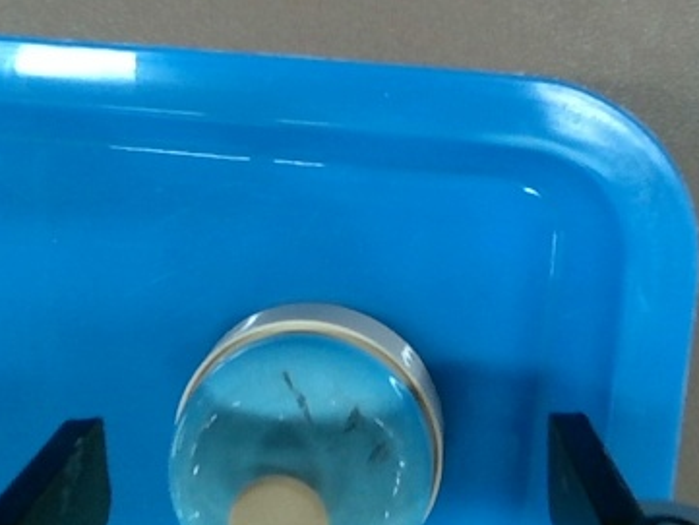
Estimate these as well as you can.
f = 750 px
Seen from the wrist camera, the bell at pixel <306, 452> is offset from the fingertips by 0.3 centimeters to the left.
